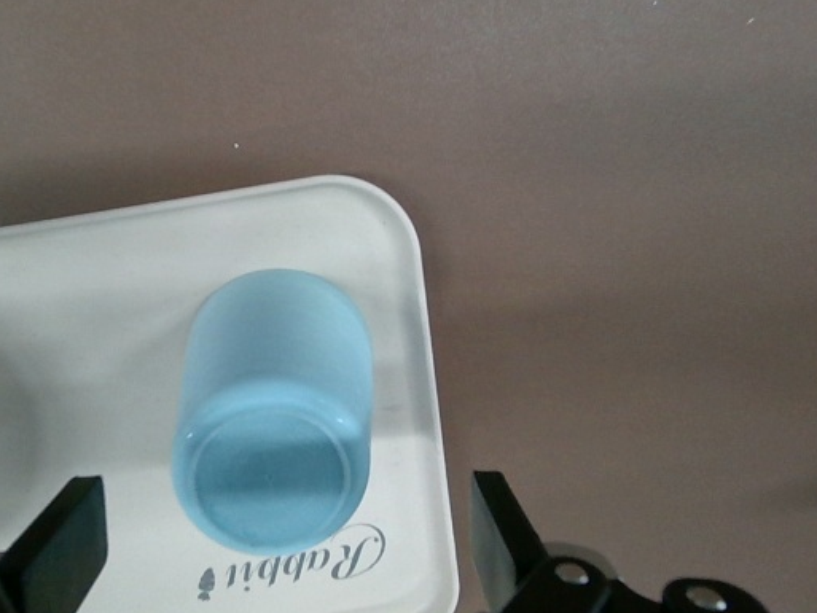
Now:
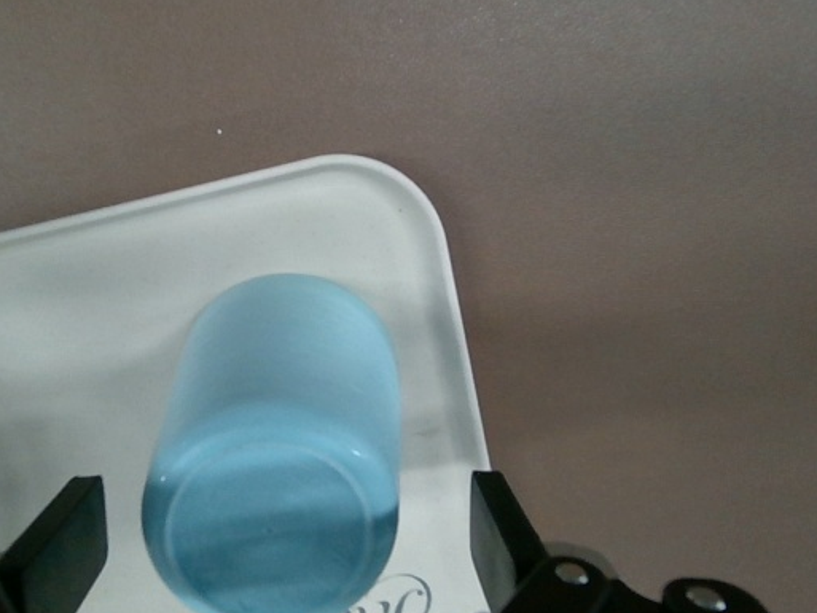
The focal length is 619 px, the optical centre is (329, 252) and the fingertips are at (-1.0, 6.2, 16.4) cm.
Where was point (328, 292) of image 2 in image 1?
[320, 288]
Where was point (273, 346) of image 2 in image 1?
[275, 333]
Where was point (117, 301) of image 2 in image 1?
[137, 283]
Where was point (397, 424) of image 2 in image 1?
[371, 400]
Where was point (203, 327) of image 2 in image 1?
[212, 310]
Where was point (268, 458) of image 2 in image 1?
[273, 422]
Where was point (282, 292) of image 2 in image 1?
[281, 285]
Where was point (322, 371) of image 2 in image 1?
[315, 357]
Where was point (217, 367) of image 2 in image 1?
[229, 347]
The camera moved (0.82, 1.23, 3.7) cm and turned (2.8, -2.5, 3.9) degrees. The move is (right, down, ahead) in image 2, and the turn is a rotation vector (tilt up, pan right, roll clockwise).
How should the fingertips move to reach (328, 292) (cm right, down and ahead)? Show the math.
Match in image 1: (320, 288)
Lens distortion: small
With the camera's turn undone = (320, 288) rotated by (-2.8, 2.5, -3.9) degrees = (351, 318)
Disparity in y = 318 − 292 = 26 px
Pixels from centre = 318 − 252 = 66 px
Depth = (focal length × move down − pixels from centre × move ahead) ÷ disparity = (619 × 1.23 − 66 × 3.7) ÷ 26 = (761.37 − 244.2) ÷ 26 = 517.17 ÷ 26 = 19.9 cm
Right of the camera = (x − centre x) × depth ÷ focal length = (328 − 329) × 19.9 ÷ 619 = 0.0 cm
Down from the camera = (y − centre y) × depth ÷ focal length = (292 − 252) × 19.9 ÷ 619 = 1.3 cm
Offset = (right, down, depth) − fingertips = (0.0, 1.3, 19.9) − (-1.0, 6.2, 16.4) = (1.0, -4.9, 3.5) cm
Would closing now pinch that exact spot? no
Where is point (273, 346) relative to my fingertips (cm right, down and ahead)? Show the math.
Match in image 1: (275, 333)
Lens distortion: small
With the camera's turn undone = (275, 333) rotated by (-2.8, 2.5, -3.9) degrees = (308, 366)
Disparity in x = 308 − 273 = 35 px
Pixels from centre = 308 − 329 = -21 px
Depth = (focal length × move right − pixels from centre × move ahead) ÷ disparity = (619 × 0.82 − (-21) × 3.7) ÷ 35 = (507.58 − (-77.7)) ÷ 35 = 585.28 ÷ 35 = 16.7 cm
Right of the camera = (x − centre x) × depth ÷ focal length = (273 − 329) × 16.7 ÷ 619 = -1.5 cm
Down from the camera = (y − centre y) × depth ÷ focal length = (346 − 252) × 16.7 ÷ 619 = 2.5 cm
Offset = (right, down, depth) − fingertips = (-1.5, 2.5, 16.7) − (-1.0, 6.2, 16.4) = (-0.5, -3.7, 0.3) cm
Would closing now pinch that exact spot? no
